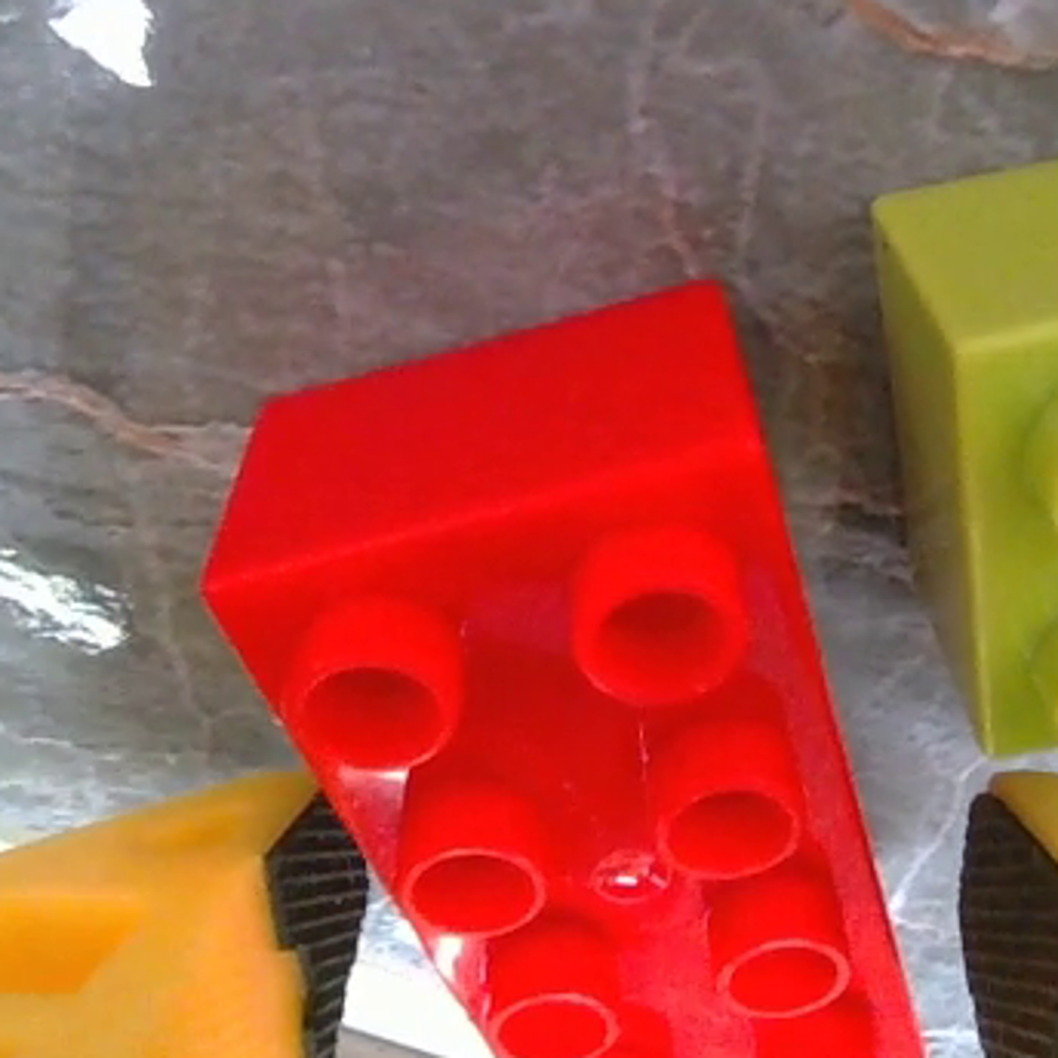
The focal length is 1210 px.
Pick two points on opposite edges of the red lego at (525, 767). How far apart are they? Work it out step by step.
Real span ~ 3.1 cm
Endpoints: (341, 817), (825, 686)
Span in the image = sqrt((825 - 341)**2 + (817 - 686)**2) = 501 px
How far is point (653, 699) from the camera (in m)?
0.07
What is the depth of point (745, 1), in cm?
6.9
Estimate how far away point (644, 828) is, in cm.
7.7
